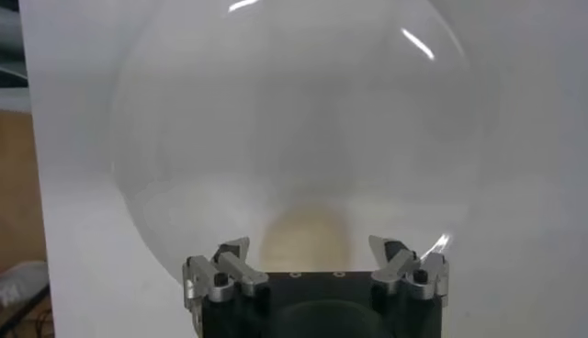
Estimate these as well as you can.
The surface at x=105, y=242 is at a depth of 10.7 inches.
The bun seen at x=304, y=237 is at a depth of 10.9 inches.
The surface at x=175, y=145 is at a depth of 10.2 inches.
The surface at x=14, y=197 is at a depth of 38.5 inches.
